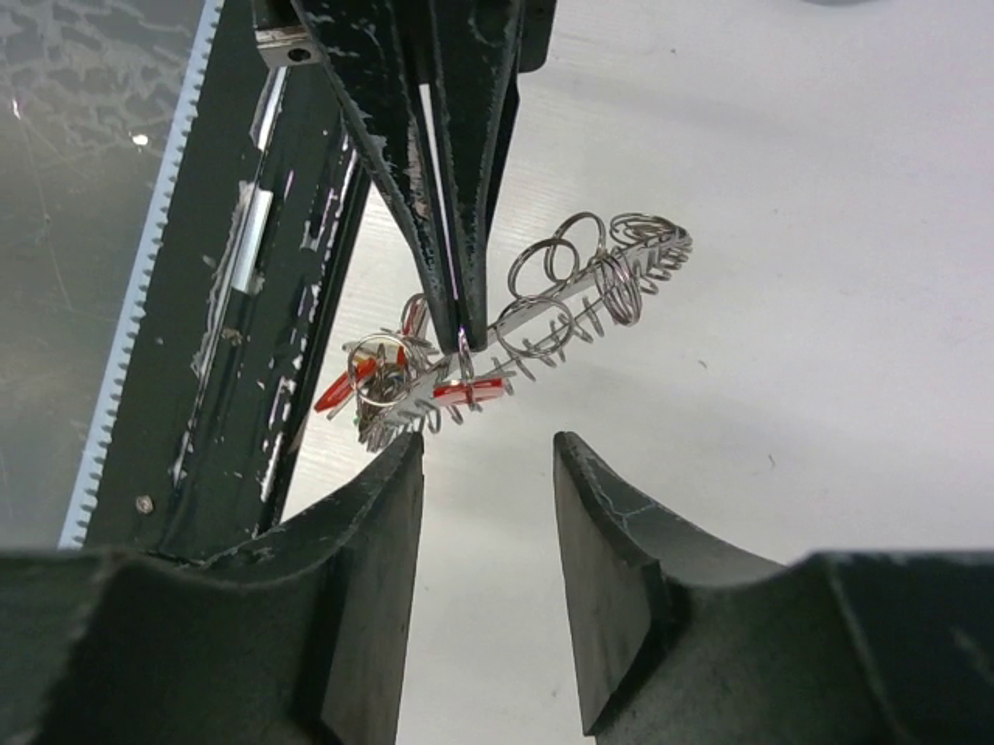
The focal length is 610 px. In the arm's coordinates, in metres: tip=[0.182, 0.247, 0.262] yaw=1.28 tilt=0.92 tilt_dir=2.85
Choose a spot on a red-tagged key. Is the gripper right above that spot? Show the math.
Red-tagged key: pixel (443, 395)
Going straight down, the gripper lands at: (492, 413)
Gap right in the picture ≈ -0.015 m
Gap up in the picture ≈ 0.012 m
Picture right, in the arm's axes = (cos(yaw), sin(yaw)) = (cos(1.28), sin(1.28)) = (0.287, 0.958)
Picture up, in the arm's axes = (-sin(yaw), cos(yaw)) = (-0.958, 0.287)
Move = gap right × picture right + gap up × picture up = -0.015 × (0.287, 0.958) + 0.012 × (-0.958, 0.287) = (-0.016, -0.011) m
Goal = tip + move = (0.182, 0.247) + (-0.016, -0.011) = (0.166, 0.236) m
Length of the move = √((-0.016)² + (-0.011)²) = 0.019 m
Lined up (within 0.02 m)? 0.019 < 0.02, so yes
